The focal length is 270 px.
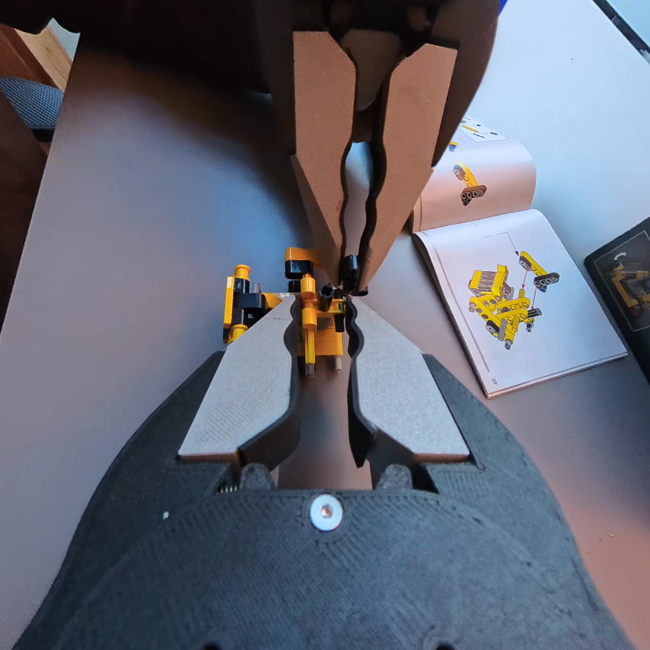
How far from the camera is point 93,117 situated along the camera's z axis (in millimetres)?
219

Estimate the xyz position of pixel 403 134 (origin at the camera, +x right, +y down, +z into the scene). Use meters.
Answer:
(0.033, -0.080, 0.115)

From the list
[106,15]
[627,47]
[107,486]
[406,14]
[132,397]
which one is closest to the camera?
[107,486]

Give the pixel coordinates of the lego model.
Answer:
(316,327)

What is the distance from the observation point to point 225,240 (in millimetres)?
187

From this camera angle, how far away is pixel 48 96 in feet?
0.99

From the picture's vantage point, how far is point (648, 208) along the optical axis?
0.723ft

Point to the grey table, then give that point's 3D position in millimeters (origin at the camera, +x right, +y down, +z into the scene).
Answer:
[141,211], at (-129, -80, 191)

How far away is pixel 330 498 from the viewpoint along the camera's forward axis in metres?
0.05

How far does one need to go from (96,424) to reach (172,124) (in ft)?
0.76

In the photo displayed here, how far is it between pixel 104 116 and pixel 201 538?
1.023 feet

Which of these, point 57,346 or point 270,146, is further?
point 270,146

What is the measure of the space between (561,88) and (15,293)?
1.595 ft

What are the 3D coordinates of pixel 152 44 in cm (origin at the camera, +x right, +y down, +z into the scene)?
(-14.5, -23.5, 22.9)

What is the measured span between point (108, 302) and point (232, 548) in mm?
176

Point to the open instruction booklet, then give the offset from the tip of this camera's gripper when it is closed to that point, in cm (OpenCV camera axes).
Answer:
[562, 316], offset (15.7, 0.9, 2.7)

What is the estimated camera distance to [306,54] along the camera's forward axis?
10.5cm

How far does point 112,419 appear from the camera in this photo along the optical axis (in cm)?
14.3

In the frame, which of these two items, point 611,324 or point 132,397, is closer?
point 132,397

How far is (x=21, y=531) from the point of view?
0.408 ft

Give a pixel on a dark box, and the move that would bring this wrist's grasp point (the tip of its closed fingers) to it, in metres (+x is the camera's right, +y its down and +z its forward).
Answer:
[626,281], offset (0.192, -0.014, 0.021)
